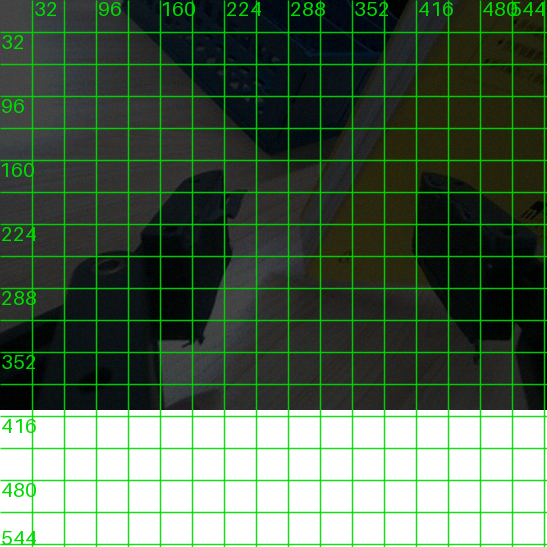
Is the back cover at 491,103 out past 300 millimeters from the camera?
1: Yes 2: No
2

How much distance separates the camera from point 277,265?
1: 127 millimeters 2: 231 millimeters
2

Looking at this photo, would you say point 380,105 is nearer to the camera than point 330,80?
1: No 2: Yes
2

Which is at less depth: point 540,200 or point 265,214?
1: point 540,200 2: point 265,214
1

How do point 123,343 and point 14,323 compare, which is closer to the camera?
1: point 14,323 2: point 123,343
2

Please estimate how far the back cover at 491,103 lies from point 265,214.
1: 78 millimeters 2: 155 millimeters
2

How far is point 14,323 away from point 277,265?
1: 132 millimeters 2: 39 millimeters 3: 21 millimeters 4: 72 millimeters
1

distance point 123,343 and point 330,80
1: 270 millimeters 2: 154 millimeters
1

